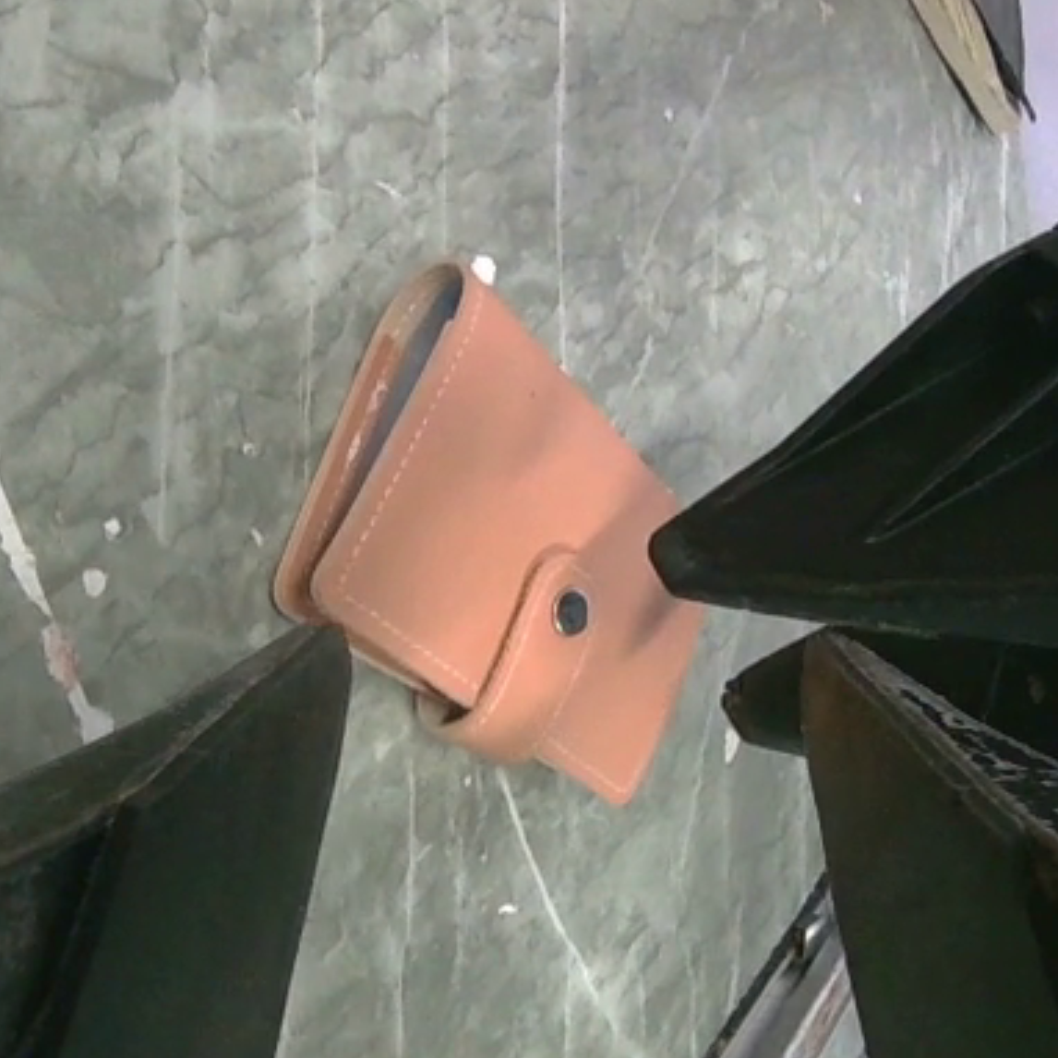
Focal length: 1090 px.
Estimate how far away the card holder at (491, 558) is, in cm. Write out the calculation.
True size: about 7.6 cm
Opposite edges: (438, 728), (577, 387)
Size in the image = sqrt((577 - 438)^2 + (728 - 387)^2) = 368 px
Depth = focal length * true size / size in the image = 1090 * 7.6 / 368 = 22.5 cm
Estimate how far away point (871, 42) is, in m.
0.427
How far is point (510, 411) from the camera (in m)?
0.211
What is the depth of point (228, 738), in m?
0.111
